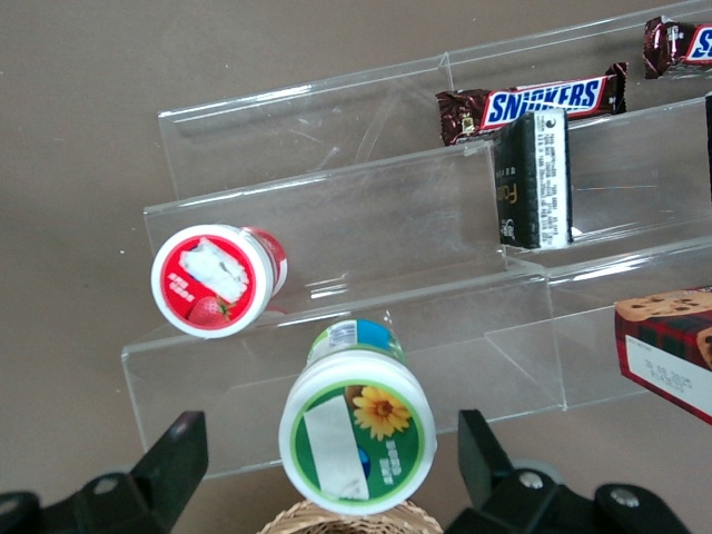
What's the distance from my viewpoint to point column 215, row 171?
about 36.6 centimetres
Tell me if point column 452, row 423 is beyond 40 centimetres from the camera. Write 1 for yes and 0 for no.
0
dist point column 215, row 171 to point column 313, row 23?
about 14.9 centimetres
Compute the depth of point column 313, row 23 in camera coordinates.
about 35.7 centimetres
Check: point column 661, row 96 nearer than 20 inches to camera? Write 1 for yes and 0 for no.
1
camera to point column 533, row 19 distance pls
about 36.0 centimetres
